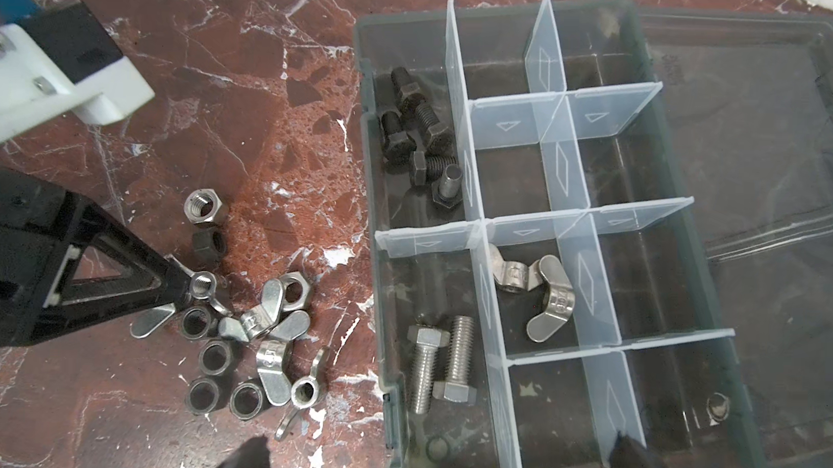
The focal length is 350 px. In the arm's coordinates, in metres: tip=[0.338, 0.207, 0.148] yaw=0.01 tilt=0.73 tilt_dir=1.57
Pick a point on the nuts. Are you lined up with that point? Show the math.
Nuts: pixel (256, 320)
Going straight down, the gripper lands at: (430, 400)
Error right in the picture ≈ -0.111 m
Error up in the picture ≈ 0.046 m
Picture right, in the arm's axes = (cos(yaw), sin(yaw)) = (cos(0.01), sin(0.01)) = (1.000, 0.010)
Picture up, in the arm's axes = (-sin(yaw), cos(yaw)) = (-0.010, 1.000)
Move = error right × picture right + error up × picture up = -0.111 × (1.000, 0.010) + 0.046 × (-0.010, 1.000) = (-0.111, 0.045) m
Target = tip + move = (0.338, 0.207) + (-0.111, 0.045) = (0.227, 0.252) m
Distance to move = √((-0.111)² + 0.045²) = 0.120 m
Lined up (within 0.02 m)? 0.120 ≥ 0.02, so no
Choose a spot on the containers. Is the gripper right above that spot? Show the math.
Containers: pixel (612, 102)
Going straight down, the gripper lands at: (430, 400)
Error right in the picture ≈ 0.120 m
Error up in the picture ≈ 0.177 m
Picture right, in the arm's axes = (cos(yaw), sin(yaw)) = (cos(0.01), sin(0.01)) = (1.000, 0.010)
Picture up, in the arm's axes = (-sin(yaw), cos(yaw)) = (-0.010, 1.000)
Move = error right × picture right + error up × picture up = 0.120 × (1.000, 0.010) + 0.177 × (-0.010, 1.000) = (0.118, 0.178) m
Target = tip + move = (0.338, 0.207) + (0.118, 0.178) = (0.456, 0.385) m
Distance to move = √(0.118² + 0.178²) = 0.214 m
Lined up (within 0.02 m)? 0.214 ≥ 0.02, so no
